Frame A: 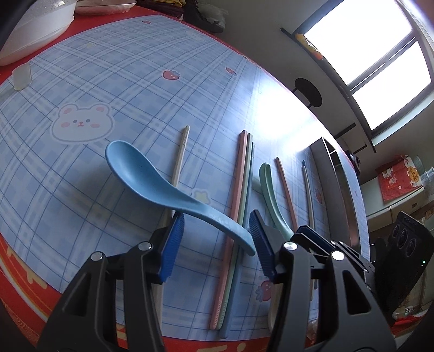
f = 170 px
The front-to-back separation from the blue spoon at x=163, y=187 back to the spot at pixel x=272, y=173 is 10.3 cm.
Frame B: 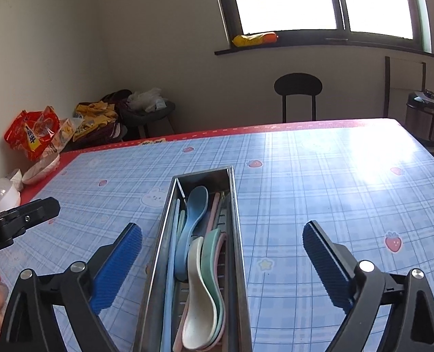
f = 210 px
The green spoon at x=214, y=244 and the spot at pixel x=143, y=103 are 105.1 cm apart.
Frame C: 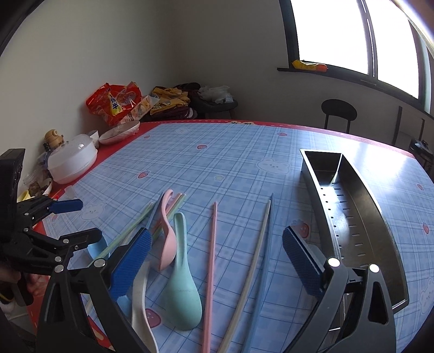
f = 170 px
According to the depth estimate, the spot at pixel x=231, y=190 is 27.0 cm from the camera.
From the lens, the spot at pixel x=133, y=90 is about 67.2 cm away.
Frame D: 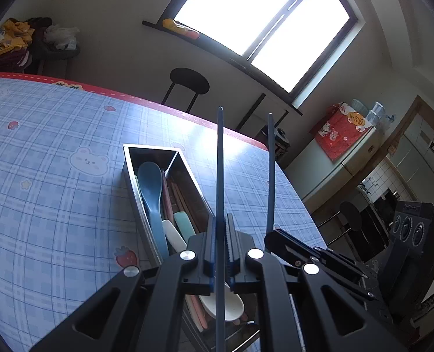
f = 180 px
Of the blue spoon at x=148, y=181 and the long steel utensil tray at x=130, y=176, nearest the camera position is the long steel utensil tray.
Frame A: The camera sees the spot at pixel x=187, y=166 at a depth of 15.4 cm.
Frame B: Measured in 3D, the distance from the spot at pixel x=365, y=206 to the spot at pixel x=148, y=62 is 135.2 cm.
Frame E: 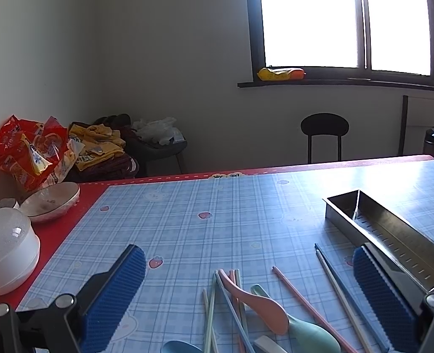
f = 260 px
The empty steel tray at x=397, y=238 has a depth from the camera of 36.4 cm.
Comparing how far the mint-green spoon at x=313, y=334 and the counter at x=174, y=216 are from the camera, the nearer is the mint-green spoon.
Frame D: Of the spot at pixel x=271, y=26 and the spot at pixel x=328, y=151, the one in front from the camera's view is the spot at pixel x=271, y=26.
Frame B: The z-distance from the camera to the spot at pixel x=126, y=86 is 126.0 cm.
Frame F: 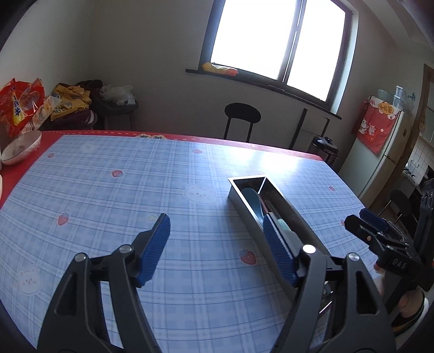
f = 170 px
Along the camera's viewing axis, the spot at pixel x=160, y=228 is 8.9 cm out.
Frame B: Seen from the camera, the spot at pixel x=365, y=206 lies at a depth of 23.5 cm.
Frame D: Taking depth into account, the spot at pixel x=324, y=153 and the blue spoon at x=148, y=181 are 177.6 cm apart.
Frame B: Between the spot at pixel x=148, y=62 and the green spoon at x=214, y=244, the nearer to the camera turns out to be the green spoon at x=214, y=244.
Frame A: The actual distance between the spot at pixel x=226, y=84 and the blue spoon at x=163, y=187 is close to 23.1 cm.
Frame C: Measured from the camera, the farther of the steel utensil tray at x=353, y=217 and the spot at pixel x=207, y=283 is the steel utensil tray at x=353, y=217.
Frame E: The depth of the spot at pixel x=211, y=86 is 132.8 cm.
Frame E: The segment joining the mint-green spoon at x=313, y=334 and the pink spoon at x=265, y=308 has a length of 6.9 cm.
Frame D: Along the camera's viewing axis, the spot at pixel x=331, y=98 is 149.2 cm out.
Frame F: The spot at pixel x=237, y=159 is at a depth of 47.4 cm.
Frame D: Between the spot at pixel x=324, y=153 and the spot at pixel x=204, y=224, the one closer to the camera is the spot at pixel x=204, y=224.
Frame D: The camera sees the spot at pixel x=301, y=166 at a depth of 175.9 cm.
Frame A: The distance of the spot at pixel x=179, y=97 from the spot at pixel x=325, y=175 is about 30.5 cm.
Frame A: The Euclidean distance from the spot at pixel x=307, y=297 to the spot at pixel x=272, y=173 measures 18.8 cm.
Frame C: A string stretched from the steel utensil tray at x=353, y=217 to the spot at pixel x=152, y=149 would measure 49.8 cm.
